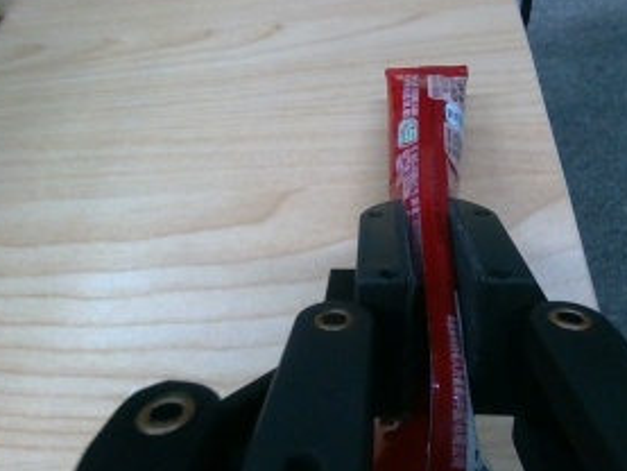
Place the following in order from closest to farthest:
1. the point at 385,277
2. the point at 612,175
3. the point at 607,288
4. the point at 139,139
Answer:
the point at 385,277 < the point at 139,139 < the point at 607,288 < the point at 612,175

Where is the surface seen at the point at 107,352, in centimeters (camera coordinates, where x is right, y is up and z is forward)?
(-6.0, -3.4, 15.3)

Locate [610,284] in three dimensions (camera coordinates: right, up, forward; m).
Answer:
(0.471, -0.078, 0.730)

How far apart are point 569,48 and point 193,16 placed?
1.049 metres

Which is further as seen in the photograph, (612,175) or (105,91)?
(612,175)

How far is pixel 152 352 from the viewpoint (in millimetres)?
150

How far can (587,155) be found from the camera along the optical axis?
2.837 ft

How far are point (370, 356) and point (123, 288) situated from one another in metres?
0.120

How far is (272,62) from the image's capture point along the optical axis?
214mm

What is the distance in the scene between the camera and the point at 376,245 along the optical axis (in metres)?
0.091

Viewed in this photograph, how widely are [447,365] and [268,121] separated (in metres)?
0.137

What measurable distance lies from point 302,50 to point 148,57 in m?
0.072

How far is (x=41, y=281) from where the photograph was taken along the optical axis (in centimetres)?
17.3

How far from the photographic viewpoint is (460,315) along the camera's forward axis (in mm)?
87

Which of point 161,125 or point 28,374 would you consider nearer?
point 28,374

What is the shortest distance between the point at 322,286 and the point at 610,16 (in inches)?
49.39

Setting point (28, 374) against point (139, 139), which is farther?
point (139, 139)

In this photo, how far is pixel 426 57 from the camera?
196 millimetres

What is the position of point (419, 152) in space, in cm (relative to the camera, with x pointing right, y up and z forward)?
(2.9, 2.2, 12.9)

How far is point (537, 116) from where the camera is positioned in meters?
0.168

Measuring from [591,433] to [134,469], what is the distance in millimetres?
49

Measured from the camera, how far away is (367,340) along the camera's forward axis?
0.223 ft

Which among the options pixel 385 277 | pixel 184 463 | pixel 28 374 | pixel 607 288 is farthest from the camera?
pixel 607 288
